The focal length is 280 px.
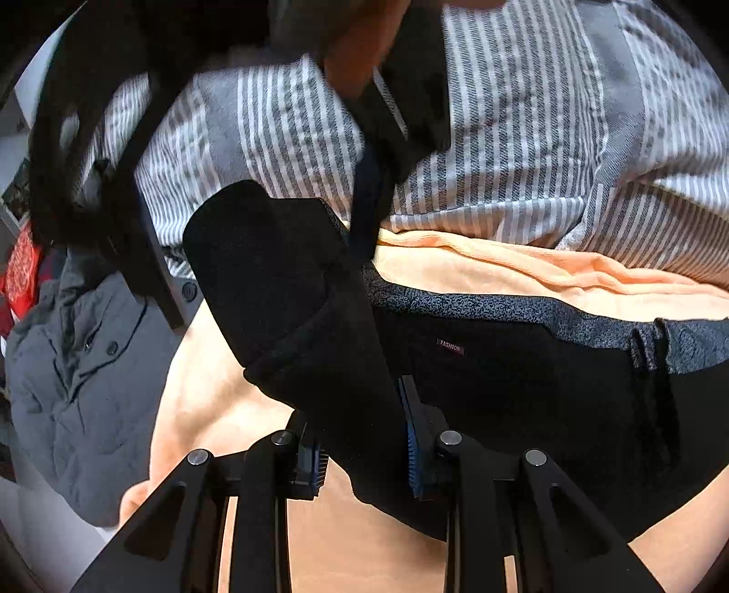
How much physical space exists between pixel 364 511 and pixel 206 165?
1.250 ft

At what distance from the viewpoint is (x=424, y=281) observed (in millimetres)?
261

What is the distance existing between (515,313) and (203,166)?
1.208ft

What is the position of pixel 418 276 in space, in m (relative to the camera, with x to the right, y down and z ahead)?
(0.053, -0.031, 0.265)

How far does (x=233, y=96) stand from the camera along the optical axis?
0.715ft

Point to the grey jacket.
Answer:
(78,365)

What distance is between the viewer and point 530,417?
16.9 cm

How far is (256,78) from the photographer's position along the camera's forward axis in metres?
0.205

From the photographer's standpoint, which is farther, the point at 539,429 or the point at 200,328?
the point at 200,328

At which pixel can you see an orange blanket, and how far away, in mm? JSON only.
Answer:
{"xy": [524, 269], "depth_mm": 243}

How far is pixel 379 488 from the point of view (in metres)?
0.096

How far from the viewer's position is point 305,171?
25.3 centimetres

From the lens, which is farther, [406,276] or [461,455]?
[406,276]

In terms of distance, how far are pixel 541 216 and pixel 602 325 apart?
118 mm

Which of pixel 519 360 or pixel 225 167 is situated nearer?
pixel 519 360

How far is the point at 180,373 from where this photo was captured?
8.34 inches

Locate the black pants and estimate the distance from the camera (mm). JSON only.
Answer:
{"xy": [501, 402], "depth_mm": 177}

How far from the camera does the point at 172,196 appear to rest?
30.2 cm

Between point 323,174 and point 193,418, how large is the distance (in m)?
0.255

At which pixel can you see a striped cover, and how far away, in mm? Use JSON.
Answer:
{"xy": [524, 137], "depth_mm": 181}

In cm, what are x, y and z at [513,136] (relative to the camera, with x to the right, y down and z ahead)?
(12.9, -14.9, 18.4)
